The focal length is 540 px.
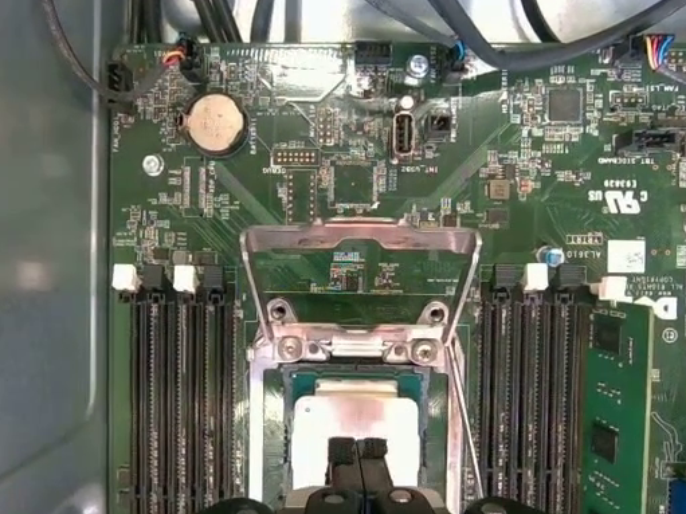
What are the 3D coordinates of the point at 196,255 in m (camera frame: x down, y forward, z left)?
(0.000, 0.190, 0.053)

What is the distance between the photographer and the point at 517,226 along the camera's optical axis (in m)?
0.19

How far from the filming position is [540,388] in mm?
186

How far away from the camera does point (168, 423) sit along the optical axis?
7.38 inches

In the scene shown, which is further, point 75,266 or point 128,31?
point 128,31

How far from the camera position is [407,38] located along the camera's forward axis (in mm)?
199

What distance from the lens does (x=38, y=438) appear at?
0.15 m

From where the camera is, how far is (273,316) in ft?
0.62

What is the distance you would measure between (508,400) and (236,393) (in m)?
0.10

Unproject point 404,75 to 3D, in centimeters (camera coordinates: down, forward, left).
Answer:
(-6.4, 18.9, -2.2)

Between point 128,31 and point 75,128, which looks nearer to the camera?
point 75,128

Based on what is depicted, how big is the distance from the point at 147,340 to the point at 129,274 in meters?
0.03

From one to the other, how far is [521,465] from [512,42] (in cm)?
15.4

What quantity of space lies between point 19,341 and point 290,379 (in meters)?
0.09

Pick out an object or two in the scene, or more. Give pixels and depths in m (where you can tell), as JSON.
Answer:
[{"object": "cover", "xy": [360, 236]}, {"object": "cpu", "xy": [355, 416], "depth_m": 0.182}]

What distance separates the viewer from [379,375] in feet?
0.60

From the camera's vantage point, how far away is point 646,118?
18.8cm
